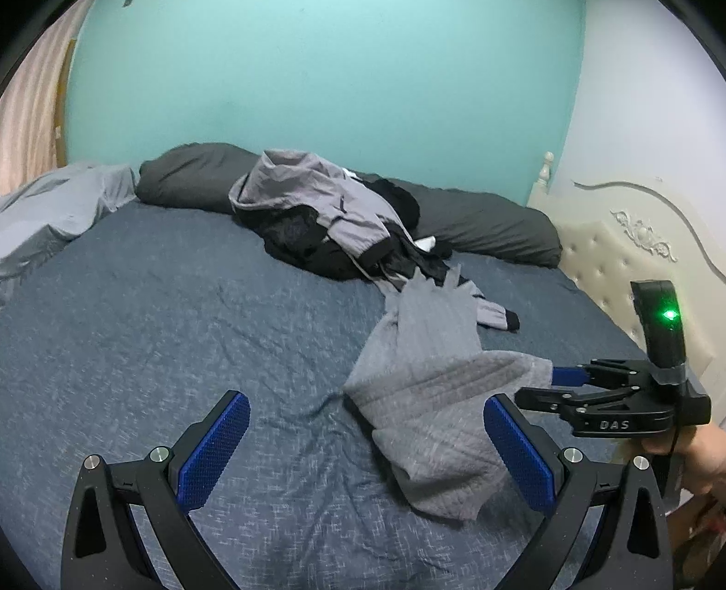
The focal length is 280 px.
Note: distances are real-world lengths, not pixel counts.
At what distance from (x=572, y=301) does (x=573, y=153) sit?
2.286ft

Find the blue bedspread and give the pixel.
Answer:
[181, 318]

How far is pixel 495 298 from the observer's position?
74.9 centimetres

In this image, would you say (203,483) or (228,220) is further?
(228,220)

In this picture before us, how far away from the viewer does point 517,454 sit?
75 mm

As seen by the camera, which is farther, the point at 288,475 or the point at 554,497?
the point at 288,475

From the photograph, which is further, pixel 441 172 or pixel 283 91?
pixel 441 172

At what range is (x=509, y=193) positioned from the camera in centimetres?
115.6

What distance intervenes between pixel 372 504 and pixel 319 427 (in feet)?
0.393

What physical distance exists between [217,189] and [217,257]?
11.74 inches

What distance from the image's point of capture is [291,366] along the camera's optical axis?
1.306 feet

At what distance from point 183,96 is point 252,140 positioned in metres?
0.367

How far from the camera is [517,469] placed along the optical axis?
0.238 feet

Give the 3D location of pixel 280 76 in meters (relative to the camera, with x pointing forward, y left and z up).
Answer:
(0.772, 0.304, 0.804)

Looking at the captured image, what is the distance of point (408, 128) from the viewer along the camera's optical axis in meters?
0.970

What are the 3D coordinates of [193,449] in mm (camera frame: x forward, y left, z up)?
(66, 53, -47)

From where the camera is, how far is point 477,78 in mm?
826

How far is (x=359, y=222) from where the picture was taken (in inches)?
25.12
